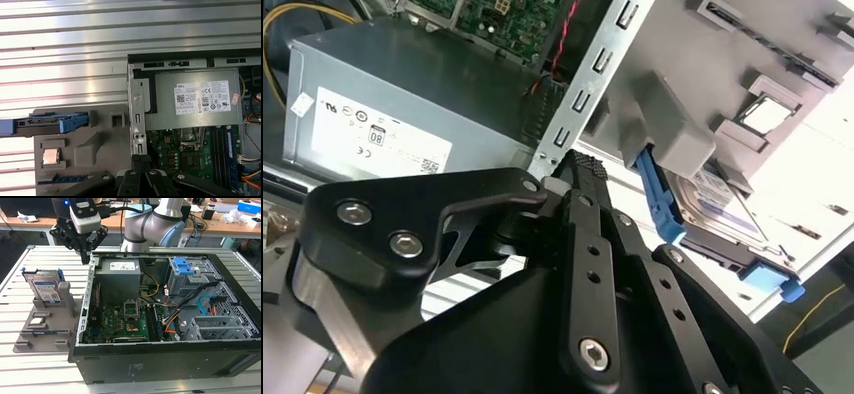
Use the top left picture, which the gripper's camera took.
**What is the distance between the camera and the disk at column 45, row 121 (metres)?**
0.221

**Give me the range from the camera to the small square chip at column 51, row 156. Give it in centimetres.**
35.3

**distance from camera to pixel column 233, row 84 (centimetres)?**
22.4

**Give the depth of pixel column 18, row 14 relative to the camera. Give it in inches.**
15.1

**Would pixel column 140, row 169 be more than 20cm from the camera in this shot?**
no

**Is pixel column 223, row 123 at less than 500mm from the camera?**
yes

